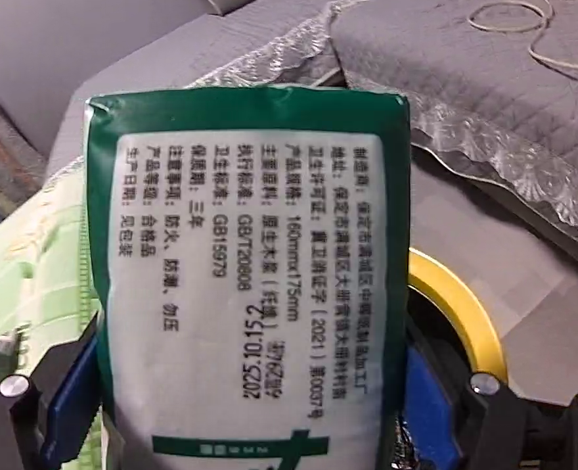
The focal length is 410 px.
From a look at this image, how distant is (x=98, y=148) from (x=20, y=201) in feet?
5.410

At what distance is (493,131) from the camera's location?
0.625 meters

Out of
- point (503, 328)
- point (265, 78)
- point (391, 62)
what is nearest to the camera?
point (503, 328)

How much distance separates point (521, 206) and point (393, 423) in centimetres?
81.4

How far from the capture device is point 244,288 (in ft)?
0.282

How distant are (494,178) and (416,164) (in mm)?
438

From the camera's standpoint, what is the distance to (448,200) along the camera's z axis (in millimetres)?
1006

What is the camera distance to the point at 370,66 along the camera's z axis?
0.902 m

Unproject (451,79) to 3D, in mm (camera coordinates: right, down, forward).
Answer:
(304, -276, 656)

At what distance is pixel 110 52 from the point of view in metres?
1.680

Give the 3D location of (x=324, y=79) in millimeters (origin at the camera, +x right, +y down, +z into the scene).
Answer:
(107, -435, 1075)

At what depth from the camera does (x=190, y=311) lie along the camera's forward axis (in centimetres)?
8.5

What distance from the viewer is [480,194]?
3.172ft

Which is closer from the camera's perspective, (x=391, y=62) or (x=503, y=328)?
(x=503, y=328)

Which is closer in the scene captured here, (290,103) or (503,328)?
(290,103)

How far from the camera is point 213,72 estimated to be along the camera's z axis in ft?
3.389

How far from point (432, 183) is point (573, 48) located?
1.931 ft

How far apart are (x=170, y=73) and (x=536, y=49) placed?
1063mm

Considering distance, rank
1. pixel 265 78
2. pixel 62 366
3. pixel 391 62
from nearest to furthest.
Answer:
pixel 62 366 < pixel 391 62 < pixel 265 78

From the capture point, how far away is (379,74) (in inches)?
34.47

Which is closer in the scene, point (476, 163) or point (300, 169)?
point (300, 169)

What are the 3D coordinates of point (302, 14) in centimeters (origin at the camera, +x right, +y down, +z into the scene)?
(5.4, -67.3, 111.2)
